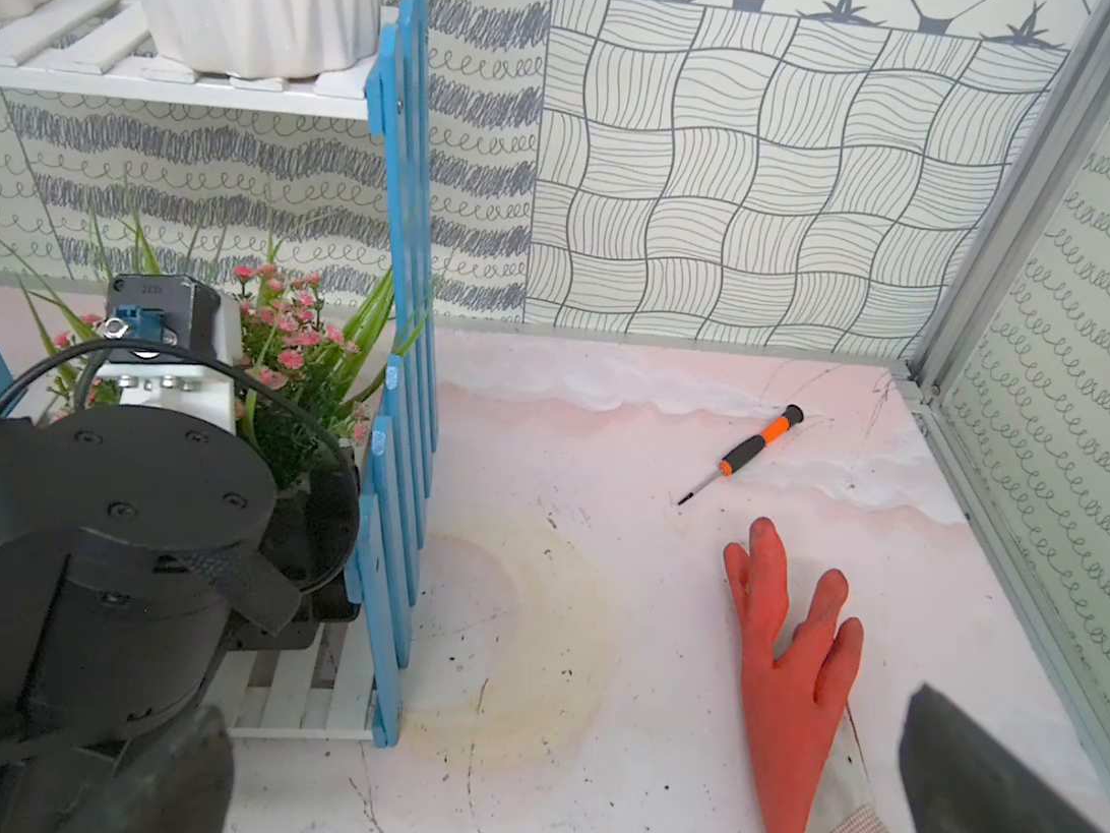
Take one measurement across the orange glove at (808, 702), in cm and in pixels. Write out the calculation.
True span ~ 5.5 cm
Edge pixels: (744, 711), (847, 698)
Apparent span = sqrt((847 - 744)**2 + (711 - 698)**2) = 104 px
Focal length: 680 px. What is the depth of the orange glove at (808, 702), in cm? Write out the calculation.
Depth = focal length * true span / apparent span = 680 * 5.5 / 104 = 36.0 cm
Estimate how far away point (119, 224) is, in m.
0.585
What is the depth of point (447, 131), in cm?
53.8
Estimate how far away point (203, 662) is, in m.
0.172
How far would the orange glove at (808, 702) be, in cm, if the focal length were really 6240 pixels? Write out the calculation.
Depth = focal length * true span / apparent span = 6240 * 5.5 / 104 = 330.0 cm
